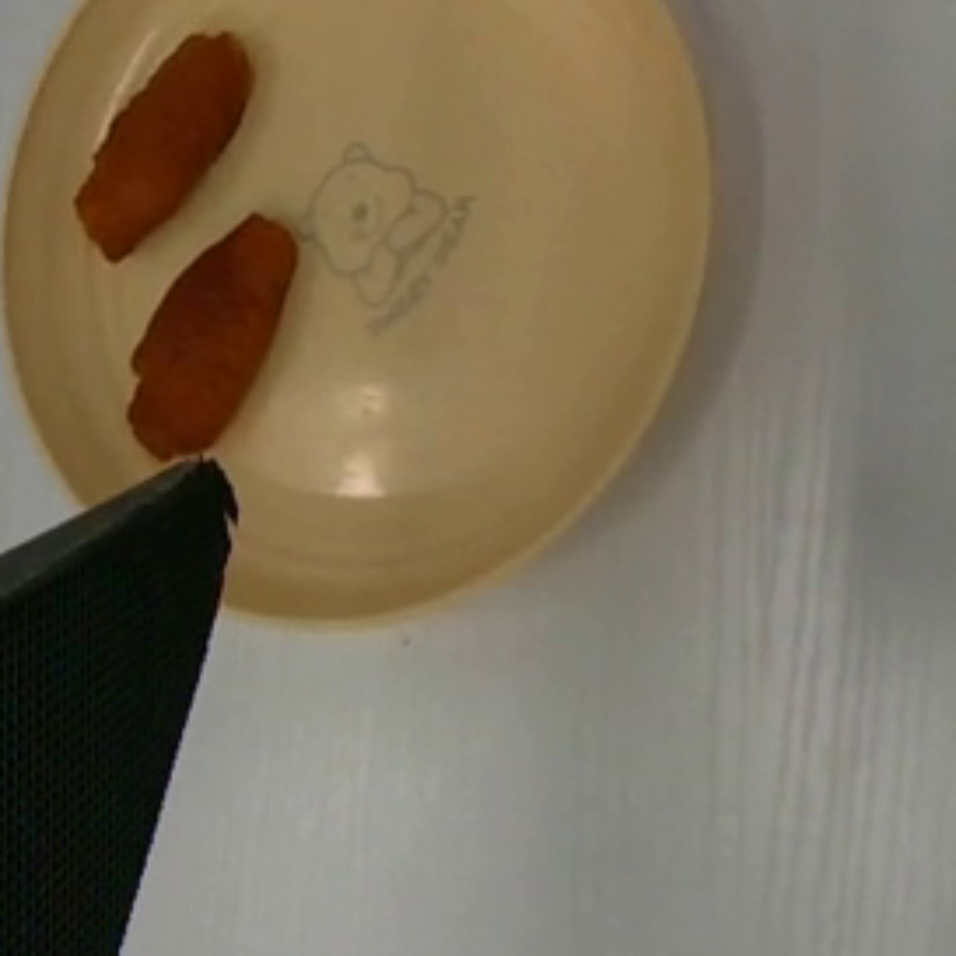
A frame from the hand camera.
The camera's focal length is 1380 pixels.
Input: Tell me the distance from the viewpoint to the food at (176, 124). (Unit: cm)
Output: Approx. 36.2 cm
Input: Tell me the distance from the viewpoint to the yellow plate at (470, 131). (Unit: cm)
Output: Approx. 35.0 cm
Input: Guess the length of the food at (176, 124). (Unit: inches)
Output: Approx. 2.6 in
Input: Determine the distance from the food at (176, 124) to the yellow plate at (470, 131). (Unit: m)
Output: Approx. 0.080 m
